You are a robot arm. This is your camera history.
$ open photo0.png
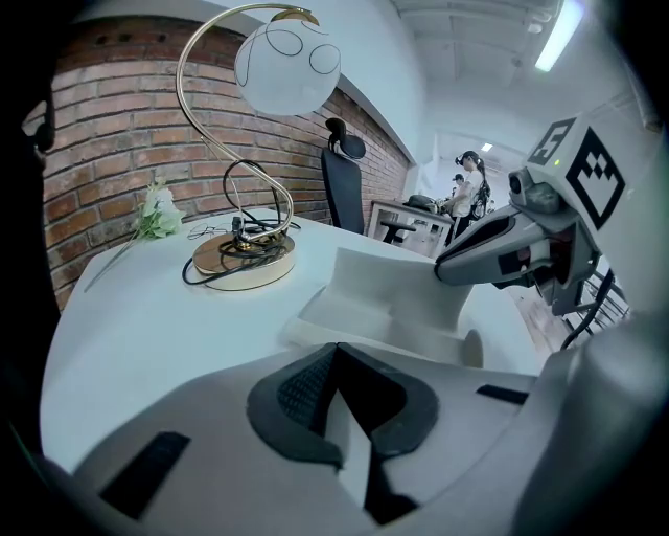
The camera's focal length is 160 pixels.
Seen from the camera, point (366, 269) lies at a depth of 0.17 metres.
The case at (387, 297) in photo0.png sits 0.16 metres from the camera.
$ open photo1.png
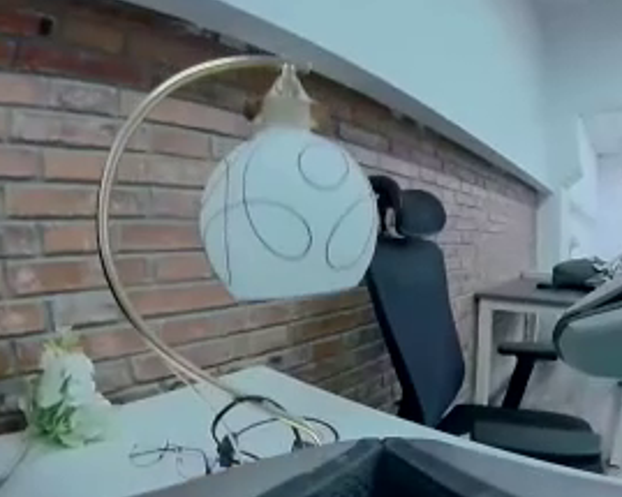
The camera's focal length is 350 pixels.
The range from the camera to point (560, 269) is 1.58 metres.
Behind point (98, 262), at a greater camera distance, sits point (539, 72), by 1.65 metres.
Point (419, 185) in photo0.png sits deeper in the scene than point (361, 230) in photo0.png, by 1.59 metres.
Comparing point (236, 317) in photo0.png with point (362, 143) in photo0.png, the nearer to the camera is point (236, 317) in photo0.png.
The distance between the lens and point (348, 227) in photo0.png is 0.80 metres.
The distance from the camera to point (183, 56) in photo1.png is 0.67 metres.
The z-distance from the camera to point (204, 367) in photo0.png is 0.08 metres.
